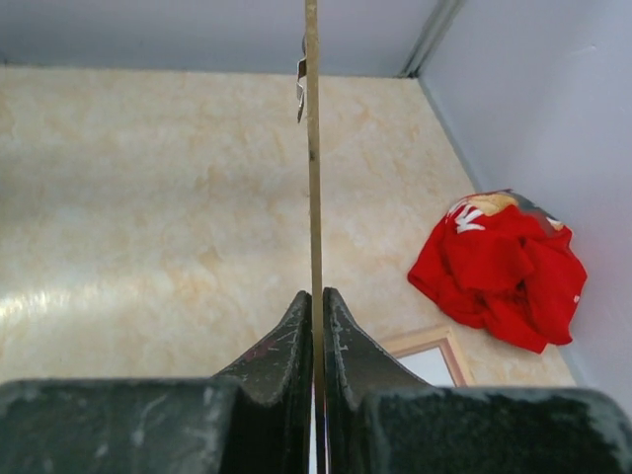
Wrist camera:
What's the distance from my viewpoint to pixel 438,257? That's 59.7 cm.
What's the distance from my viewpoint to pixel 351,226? The depth is 61.2 cm.
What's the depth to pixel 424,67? 85.3 cm, roughly.
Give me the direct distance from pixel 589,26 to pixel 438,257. My estimate is 36.7 cm.
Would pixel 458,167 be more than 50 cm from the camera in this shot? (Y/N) Y.
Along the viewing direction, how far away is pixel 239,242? The depth is 54.9 cm.
